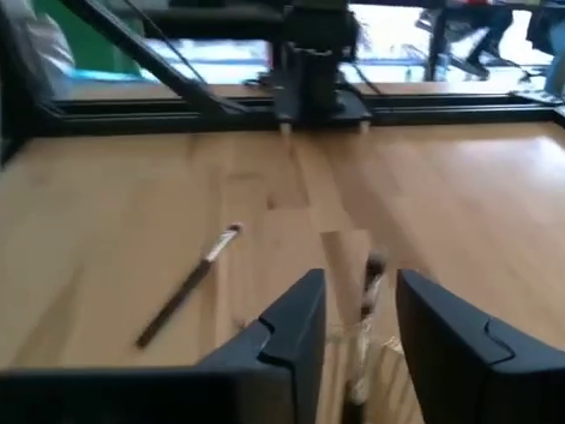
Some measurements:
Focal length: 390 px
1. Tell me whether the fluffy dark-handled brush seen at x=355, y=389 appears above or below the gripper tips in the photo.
Below.
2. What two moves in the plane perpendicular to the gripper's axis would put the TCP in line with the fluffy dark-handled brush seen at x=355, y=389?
Right 0.004m / down 0.125m.
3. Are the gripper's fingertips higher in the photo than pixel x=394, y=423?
Yes.
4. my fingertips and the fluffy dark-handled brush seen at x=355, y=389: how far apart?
Approximately 0.153m.
